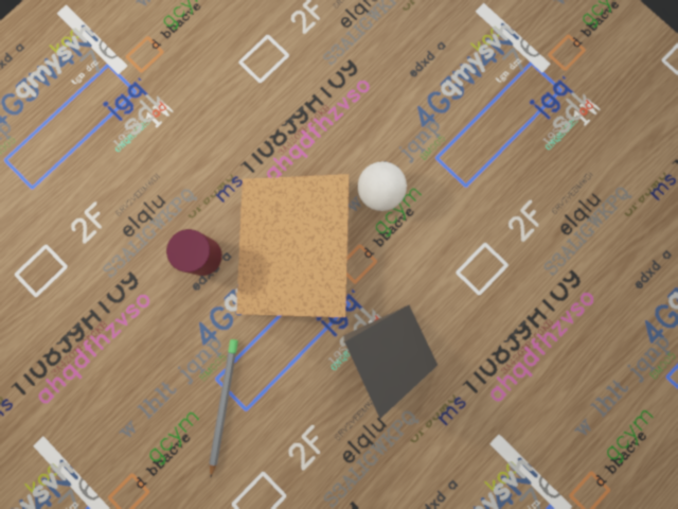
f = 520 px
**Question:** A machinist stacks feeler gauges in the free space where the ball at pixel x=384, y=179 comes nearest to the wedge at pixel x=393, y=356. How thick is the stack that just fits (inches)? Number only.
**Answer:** 3

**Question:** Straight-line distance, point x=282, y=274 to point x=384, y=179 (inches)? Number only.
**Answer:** 5

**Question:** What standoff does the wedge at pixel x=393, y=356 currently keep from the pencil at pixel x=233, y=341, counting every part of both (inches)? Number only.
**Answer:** 4

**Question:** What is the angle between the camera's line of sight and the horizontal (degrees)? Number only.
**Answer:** 84

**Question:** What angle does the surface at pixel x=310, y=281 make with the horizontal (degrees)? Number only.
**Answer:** 15

